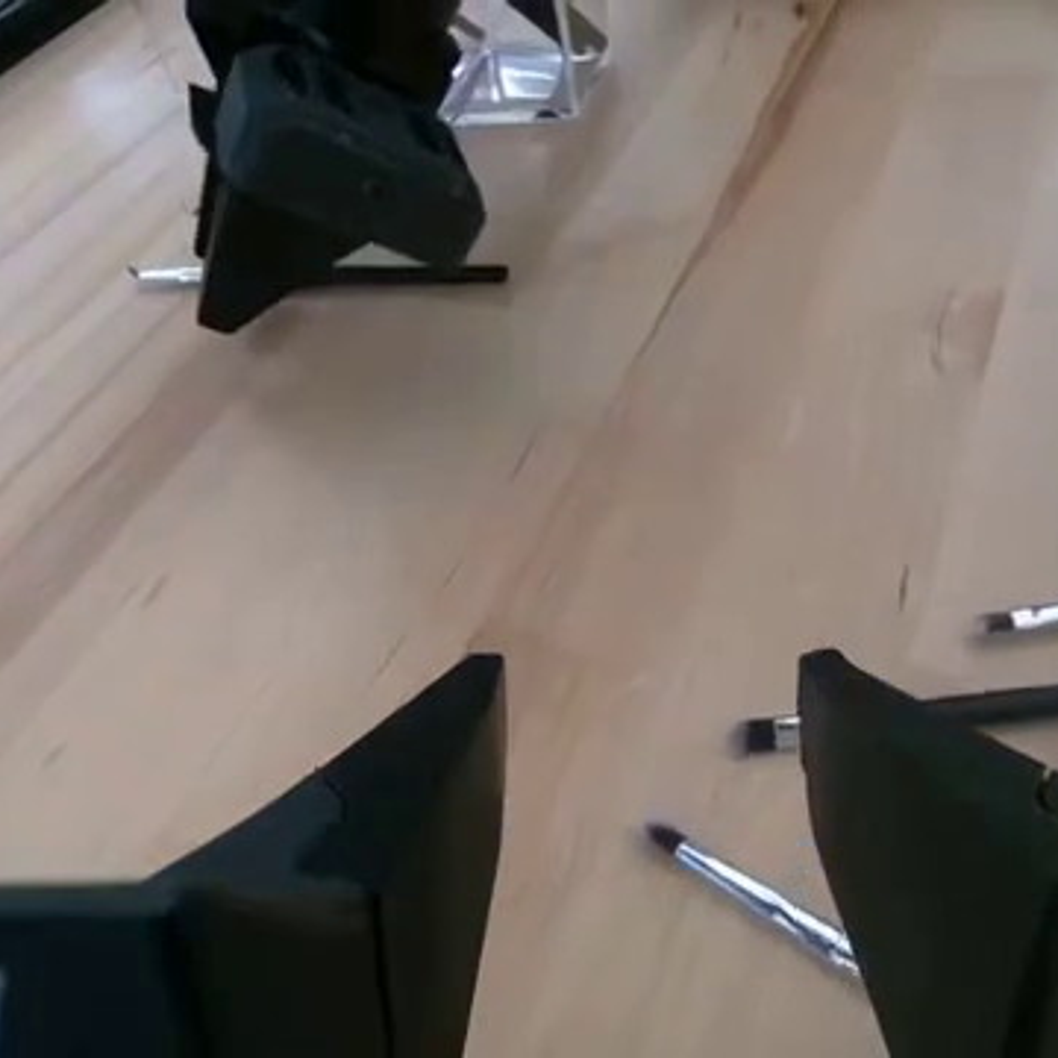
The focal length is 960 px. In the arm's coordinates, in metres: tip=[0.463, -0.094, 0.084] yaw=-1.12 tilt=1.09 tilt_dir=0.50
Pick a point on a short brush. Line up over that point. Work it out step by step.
Short brush: at (753, 900)
Going straight down, the gripper lands at: (672, 958)
Gap right in the image ~ 0.016 m
Gap up in the image ~ 0.009 m
Image right, in the arm's axes = (cos(yaw), sin(yaw)) = (cos(-1.12), sin(-1.12)) = (0.436, -0.900)
Image up, in the arm's axes = (-sin(yaw), cos(yaw)) = (0.900, 0.436)
Move = gap right * image right + gap up * image up = 0.016 * (0.436, -0.900) + 0.009 * (0.900, 0.436) = (0.015, -0.010) m
New position = tip + move = (0.463, -0.094) + (0.015, -0.010) = (0.478, -0.104) m
Distance to move = sqrt(0.015**2 + (-0.010)**2) = 0.018 m
Lined up before moving (within 0.02 m)? 0.018 < 0.02, so yes
